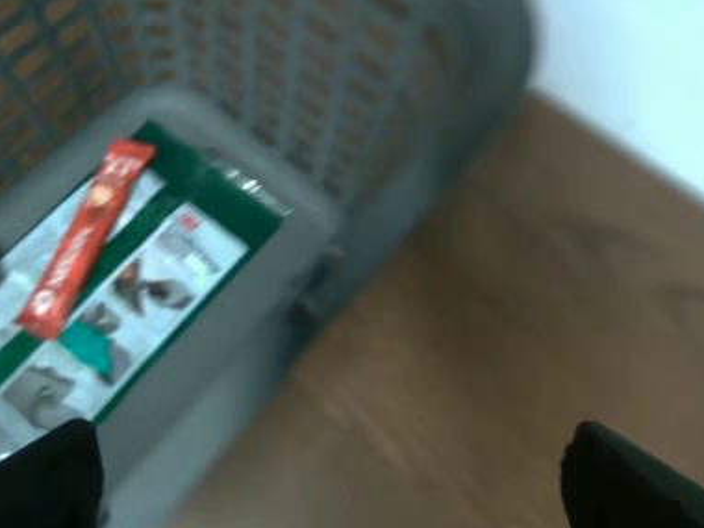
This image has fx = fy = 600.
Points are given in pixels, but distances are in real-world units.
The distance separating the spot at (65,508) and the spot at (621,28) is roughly 50.8 centimeters.
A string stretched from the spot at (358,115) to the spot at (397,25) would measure 8.4 centimeters.
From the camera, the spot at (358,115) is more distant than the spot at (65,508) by 27.7 centimeters.
